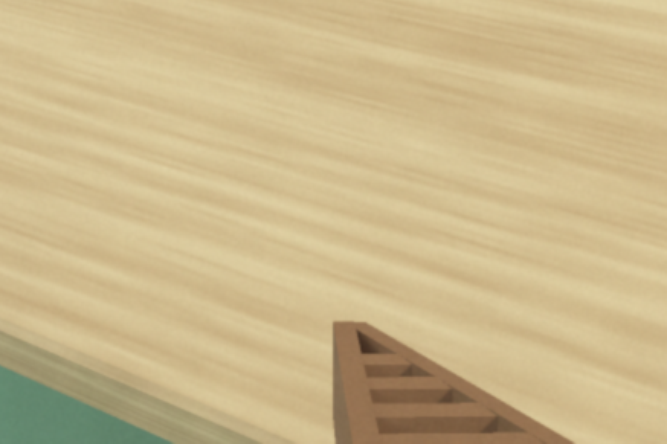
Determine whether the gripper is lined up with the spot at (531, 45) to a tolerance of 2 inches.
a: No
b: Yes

a

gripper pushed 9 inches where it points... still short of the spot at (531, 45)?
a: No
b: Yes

a

